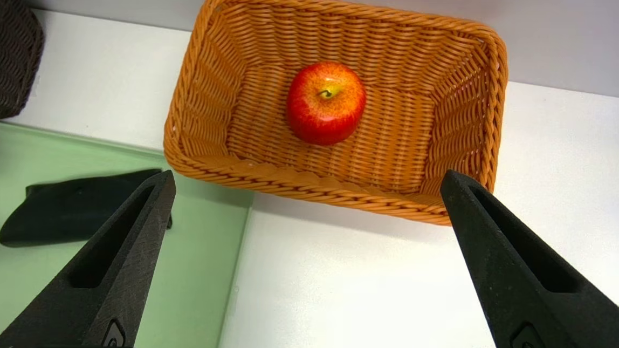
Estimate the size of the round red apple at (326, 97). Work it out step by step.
True size ≈ 7.9 cm
Edge pixels: (315, 144), (335, 62)
Apparent size = √((335 − 315)² + (144 − 62)²) = 84 px
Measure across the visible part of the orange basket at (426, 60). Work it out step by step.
True size ≈ 29.4 cm
Edge pixels: (180, 73), (500, 131)
Apparent size = √((500 − 180)² + (131 − 73)²) = 325 px
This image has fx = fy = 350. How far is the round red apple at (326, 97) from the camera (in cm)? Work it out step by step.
Distance = focal length × true size / apparent size = 350 × 7.9 / 84 = 32.9 cm
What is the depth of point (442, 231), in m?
0.380
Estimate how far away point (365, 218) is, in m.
0.387
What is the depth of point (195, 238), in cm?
39.0
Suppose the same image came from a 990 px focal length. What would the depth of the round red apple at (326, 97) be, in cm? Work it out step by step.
Distance = focal length × true size / apparent size = 990 × 7.9 / 84 = 93.1 cm
